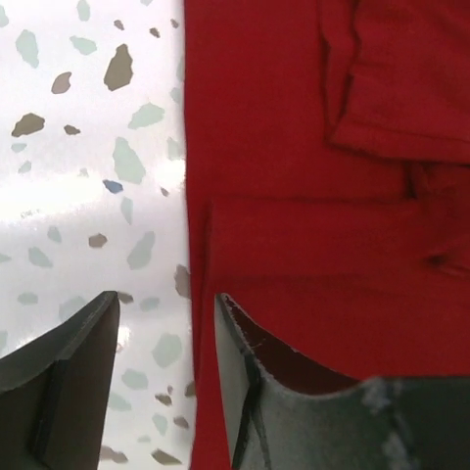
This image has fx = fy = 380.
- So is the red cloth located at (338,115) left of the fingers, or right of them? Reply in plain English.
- The red cloth located at (338,115) is positioned to the gripper's right.
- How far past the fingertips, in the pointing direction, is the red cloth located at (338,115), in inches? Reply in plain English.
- The approach-axis offset between the TCP and the red cloth located at (338,115) is 3.8 in.
